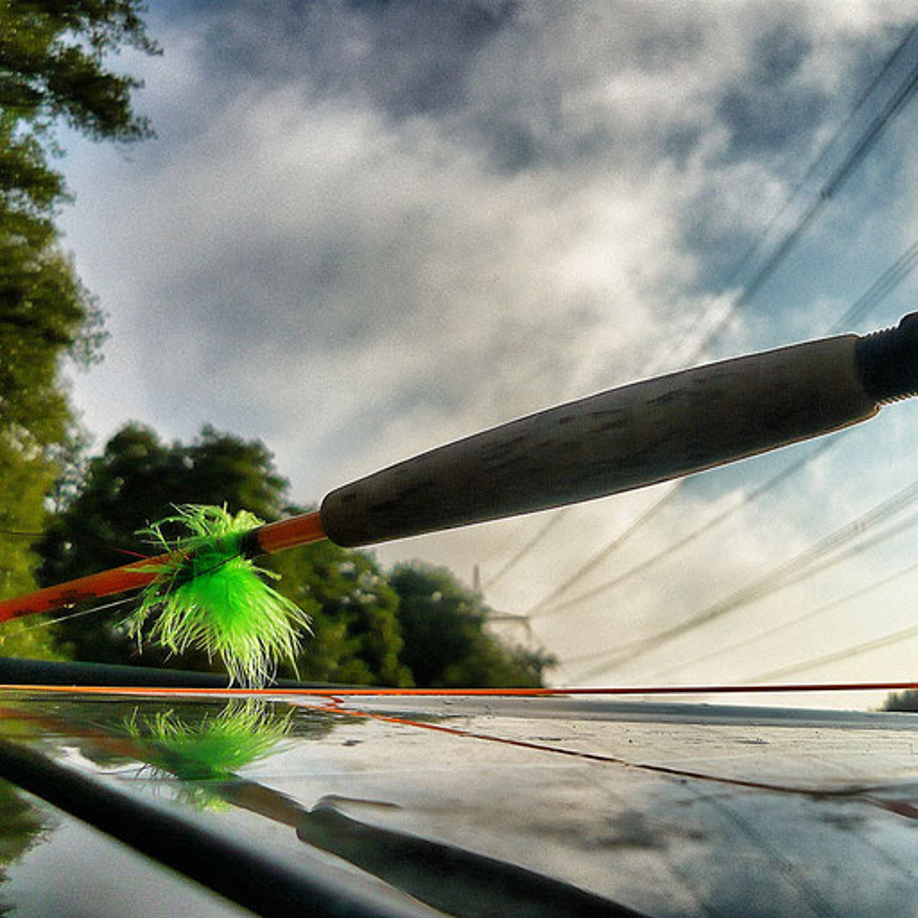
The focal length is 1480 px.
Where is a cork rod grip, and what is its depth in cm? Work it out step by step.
Position in the image: (606, 443)
Opposite edges: (321, 524), (859, 379)
Apparent size = √((859 − 321)² + (524 − 379)²) = 557 px
True size ≈ 16.0 cm
Depth = focal length × true size / apparent size = 1480 × 16.0 / 557 = 42.5 cm
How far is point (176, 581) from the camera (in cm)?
60.6
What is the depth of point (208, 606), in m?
0.600
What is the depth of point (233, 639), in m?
0.602
